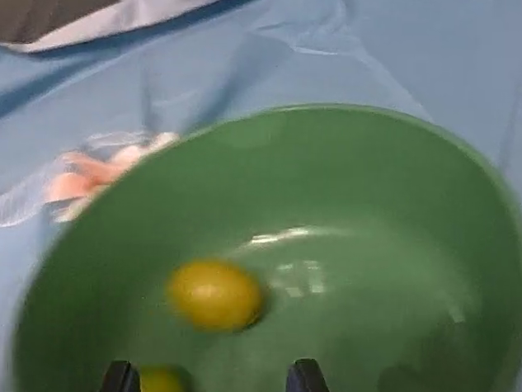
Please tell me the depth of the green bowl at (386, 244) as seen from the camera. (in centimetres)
24.6 centimetres

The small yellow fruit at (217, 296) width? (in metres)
0.046 metres

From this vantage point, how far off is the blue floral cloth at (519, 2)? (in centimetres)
41.0 centimetres

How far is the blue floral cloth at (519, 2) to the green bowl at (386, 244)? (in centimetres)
37.1 centimetres

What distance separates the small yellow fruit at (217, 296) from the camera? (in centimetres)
24.3 centimetres

